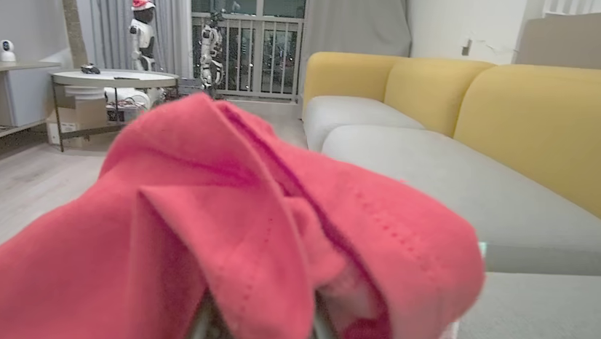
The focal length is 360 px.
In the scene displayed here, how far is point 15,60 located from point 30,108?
48.0cm

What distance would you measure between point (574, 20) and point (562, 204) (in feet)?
3.211

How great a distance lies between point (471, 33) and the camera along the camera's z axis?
2.410m

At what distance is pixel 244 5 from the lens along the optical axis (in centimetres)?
390.3

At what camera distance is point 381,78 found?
2.965 meters

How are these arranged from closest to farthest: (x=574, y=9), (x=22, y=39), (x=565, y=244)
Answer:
(x=565, y=244) < (x=574, y=9) < (x=22, y=39)

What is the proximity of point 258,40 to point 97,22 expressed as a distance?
1.643 meters

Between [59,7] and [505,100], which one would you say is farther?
[59,7]

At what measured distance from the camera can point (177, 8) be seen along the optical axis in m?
3.503

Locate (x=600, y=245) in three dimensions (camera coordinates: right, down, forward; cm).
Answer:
(60.9, 15.4, 79.9)

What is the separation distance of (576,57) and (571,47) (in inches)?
2.51

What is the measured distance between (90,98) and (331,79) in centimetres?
179.9

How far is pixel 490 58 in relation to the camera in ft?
7.140

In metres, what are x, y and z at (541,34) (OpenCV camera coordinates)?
(1.071, -0.601, 1.719)

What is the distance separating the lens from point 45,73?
2.074m

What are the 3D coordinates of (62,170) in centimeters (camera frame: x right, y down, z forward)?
(-128.3, 0.6, 183.3)

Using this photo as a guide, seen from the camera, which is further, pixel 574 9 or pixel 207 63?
pixel 207 63

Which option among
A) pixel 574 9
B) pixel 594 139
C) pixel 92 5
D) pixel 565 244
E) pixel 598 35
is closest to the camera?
pixel 565 244

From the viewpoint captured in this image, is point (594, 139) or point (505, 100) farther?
point (505, 100)

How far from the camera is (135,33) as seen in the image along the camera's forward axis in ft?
10.125

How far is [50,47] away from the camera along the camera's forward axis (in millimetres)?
2620

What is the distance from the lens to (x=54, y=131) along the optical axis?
2.122 metres

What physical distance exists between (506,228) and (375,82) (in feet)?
7.605
